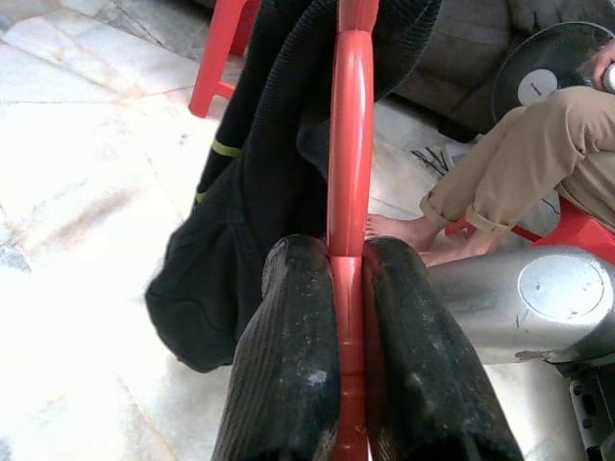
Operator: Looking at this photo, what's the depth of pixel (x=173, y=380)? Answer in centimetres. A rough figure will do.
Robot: 72 centimetres
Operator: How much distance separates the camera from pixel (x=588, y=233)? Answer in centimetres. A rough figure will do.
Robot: 85 centimetres
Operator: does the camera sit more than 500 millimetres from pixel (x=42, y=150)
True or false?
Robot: true
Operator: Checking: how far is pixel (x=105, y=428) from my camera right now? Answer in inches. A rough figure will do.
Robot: 25 inches
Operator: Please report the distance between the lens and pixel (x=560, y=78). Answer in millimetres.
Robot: 1060 millimetres
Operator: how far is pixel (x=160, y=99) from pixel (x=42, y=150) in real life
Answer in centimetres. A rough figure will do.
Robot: 33 centimetres
